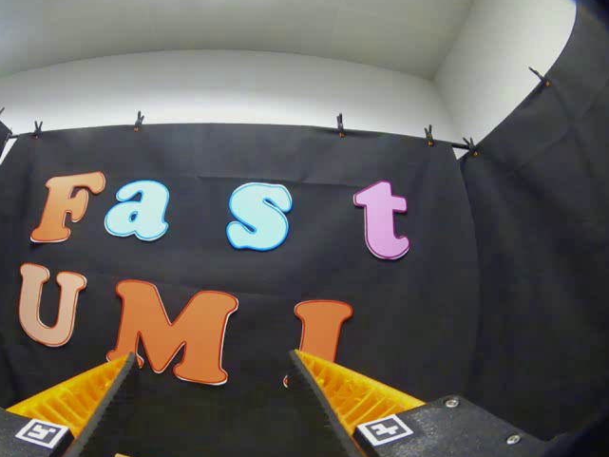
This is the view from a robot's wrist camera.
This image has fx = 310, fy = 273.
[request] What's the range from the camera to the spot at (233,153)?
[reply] 94.6 cm
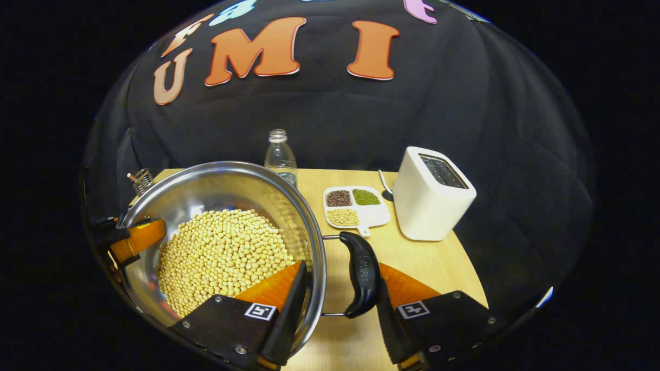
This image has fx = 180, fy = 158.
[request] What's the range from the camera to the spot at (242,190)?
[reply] 21.7 cm
